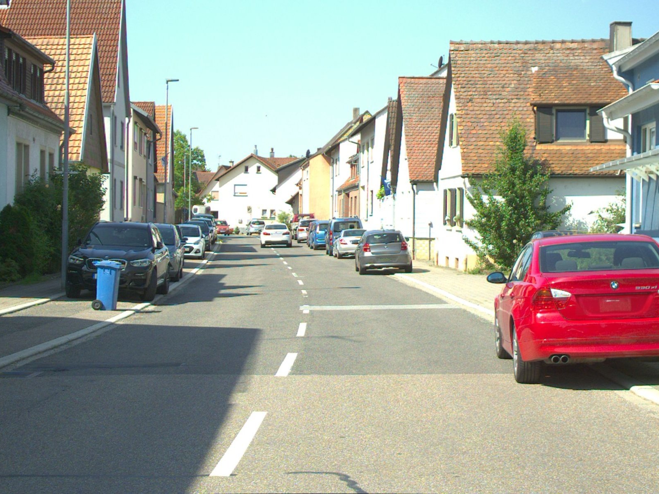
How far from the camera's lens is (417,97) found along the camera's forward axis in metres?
61.8

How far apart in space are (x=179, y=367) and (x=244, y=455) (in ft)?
21.3

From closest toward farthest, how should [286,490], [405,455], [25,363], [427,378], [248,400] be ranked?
1. [286,490]
2. [405,455]
3. [248,400]
4. [427,378]
5. [25,363]

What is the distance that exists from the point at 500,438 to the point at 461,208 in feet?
131

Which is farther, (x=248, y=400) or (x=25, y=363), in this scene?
(x=25, y=363)

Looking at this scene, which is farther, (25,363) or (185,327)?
(185,327)

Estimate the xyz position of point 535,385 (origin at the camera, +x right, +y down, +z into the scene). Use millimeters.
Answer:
(1990, 1326, 13665)

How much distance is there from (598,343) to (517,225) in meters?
31.0

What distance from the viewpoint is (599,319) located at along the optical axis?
12971 millimetres

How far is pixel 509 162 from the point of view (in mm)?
44686

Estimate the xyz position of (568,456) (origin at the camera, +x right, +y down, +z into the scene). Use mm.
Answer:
(1657, 1449, 9835)

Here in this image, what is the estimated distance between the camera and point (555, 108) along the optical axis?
45.4 m

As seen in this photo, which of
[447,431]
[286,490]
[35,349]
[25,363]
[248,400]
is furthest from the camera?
[35,349]

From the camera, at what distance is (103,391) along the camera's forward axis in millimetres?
13606

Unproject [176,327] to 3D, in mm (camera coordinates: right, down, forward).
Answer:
(-2507, 1318, 23114)

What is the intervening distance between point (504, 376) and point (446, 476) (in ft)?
21.1

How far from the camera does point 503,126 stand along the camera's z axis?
46403 mm

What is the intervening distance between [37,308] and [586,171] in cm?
2309

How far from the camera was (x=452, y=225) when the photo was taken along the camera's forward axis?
51583mm

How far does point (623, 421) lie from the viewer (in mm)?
11540

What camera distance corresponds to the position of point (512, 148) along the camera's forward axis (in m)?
45.9

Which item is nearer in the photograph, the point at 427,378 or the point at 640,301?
the point at 640,301

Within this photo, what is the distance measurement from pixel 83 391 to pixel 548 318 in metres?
4.51
